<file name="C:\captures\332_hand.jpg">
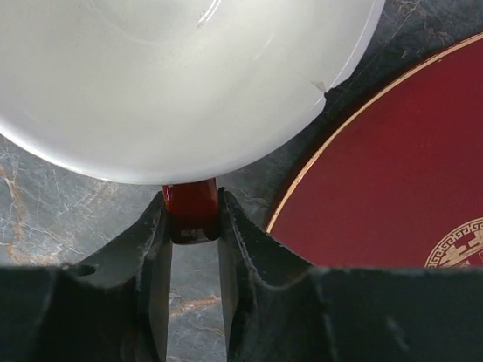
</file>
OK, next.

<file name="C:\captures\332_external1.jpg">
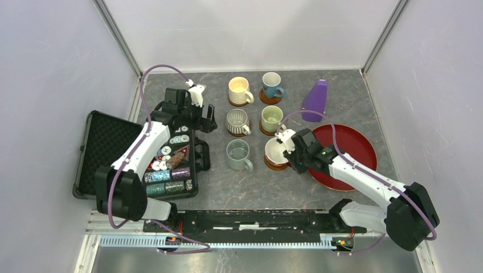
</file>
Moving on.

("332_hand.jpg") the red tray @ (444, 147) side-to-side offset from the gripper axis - right 13.3 cm
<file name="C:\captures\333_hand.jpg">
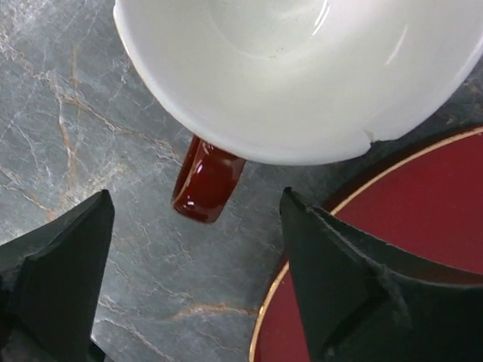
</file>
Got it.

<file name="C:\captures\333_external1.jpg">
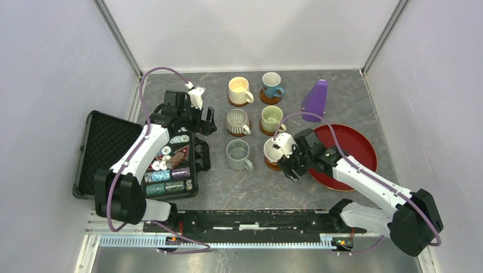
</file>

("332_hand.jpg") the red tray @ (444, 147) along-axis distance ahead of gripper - 5.1 cm
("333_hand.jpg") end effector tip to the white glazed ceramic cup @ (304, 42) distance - 8.6 cm
